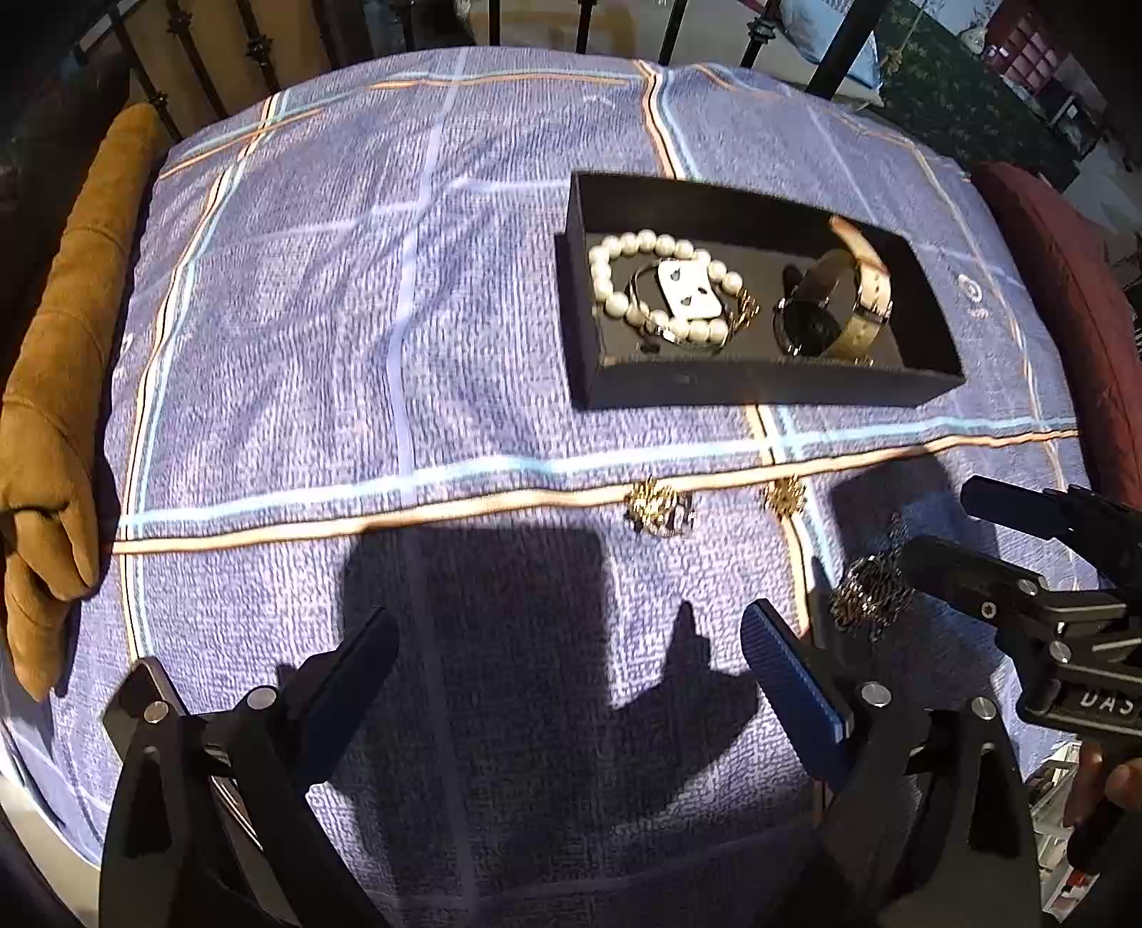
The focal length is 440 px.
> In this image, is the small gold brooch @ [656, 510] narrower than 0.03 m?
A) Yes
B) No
A
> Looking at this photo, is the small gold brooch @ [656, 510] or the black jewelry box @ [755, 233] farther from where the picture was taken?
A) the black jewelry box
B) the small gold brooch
A
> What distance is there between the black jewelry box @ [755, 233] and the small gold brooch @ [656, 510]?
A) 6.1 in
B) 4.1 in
A
